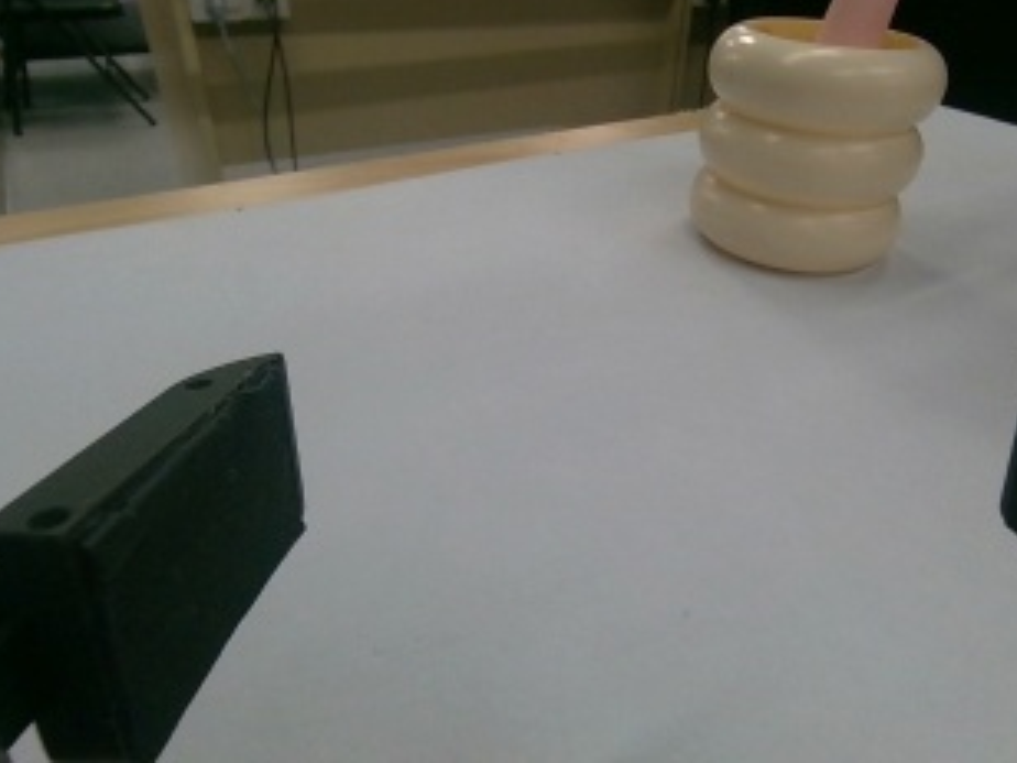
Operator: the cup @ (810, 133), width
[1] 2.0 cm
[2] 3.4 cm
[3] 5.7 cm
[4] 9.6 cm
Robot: 4
